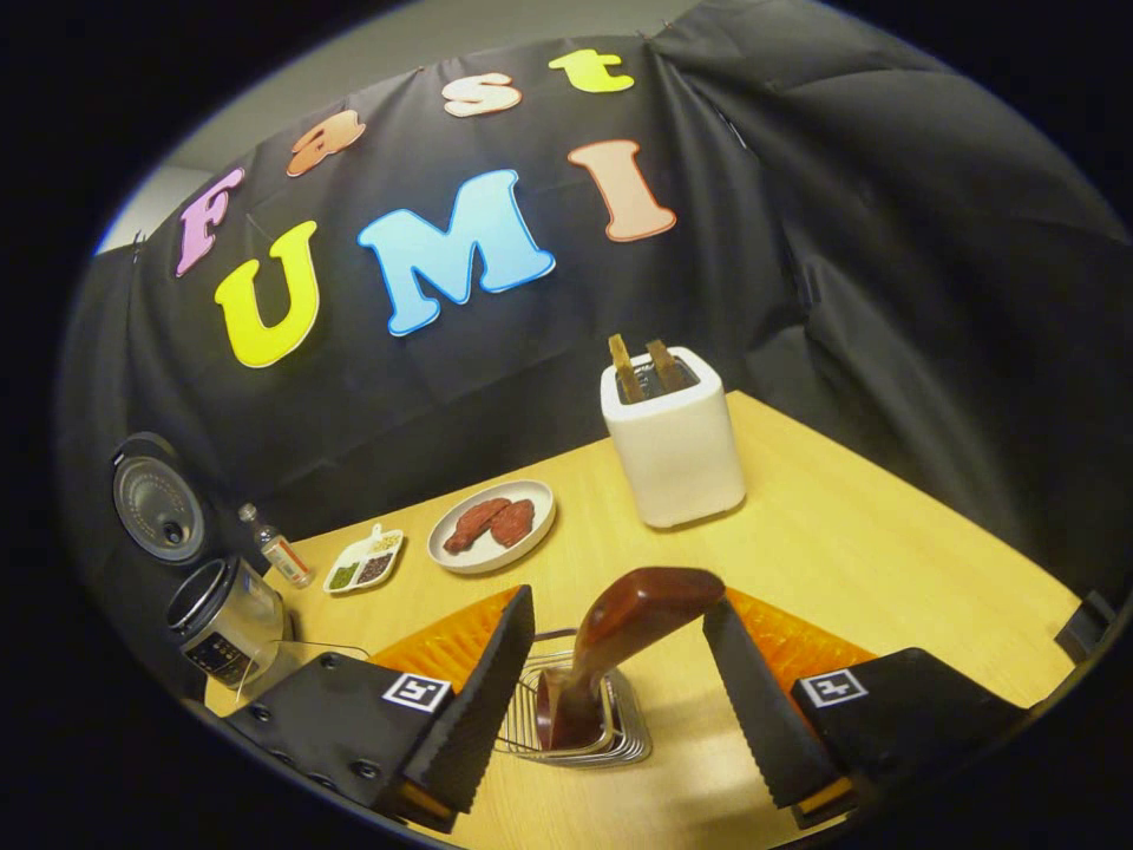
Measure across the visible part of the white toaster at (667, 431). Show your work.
True span ≈ 11.2 cm
Edges: (613, 444), (729, 417)
Span in pixels = √((729 − 613)² + (444 − 417)²) = 119 px
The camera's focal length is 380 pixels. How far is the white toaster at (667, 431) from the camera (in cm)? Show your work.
Distance from the camera = focal length × true span / span in pixels = 380 × 11.2 / 119 = 35.8 cm
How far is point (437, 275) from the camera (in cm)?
65.1
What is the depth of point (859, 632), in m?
0.202
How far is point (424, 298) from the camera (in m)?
0.659
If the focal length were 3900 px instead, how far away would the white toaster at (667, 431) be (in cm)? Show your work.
Distance from the camera = focal length × true span / span in pixels = 3900 × 11.2 / 119 = 367.1 cm
